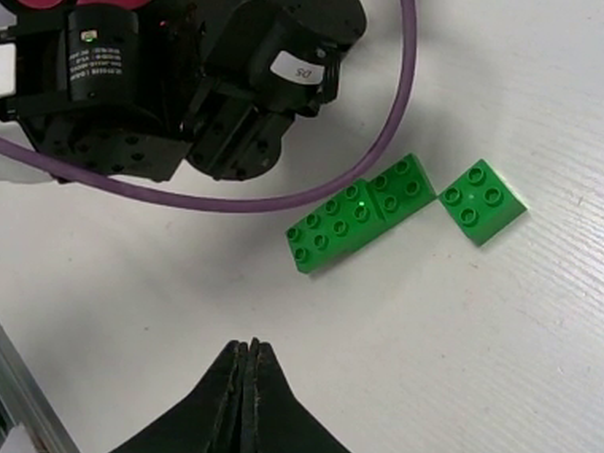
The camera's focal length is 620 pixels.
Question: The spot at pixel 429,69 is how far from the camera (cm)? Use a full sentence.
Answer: The estimated depth of the spot at pixel 429,69 from the camera is 40.3 cm.

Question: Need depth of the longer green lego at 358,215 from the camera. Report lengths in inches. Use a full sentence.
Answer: The distance from the camera to the longer green lego at 358,215 is 15.0 in.

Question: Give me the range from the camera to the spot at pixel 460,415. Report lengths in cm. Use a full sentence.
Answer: The camera sees the spot at pixel 460,415 at a depth of 32.6 cm.

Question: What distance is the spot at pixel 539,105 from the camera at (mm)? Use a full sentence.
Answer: Measured from the camera, the spot at pixel 539,105 is 353 mm away.

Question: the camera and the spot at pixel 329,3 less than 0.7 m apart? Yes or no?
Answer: Yes.

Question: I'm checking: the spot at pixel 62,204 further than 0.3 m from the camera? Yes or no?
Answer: Yes.

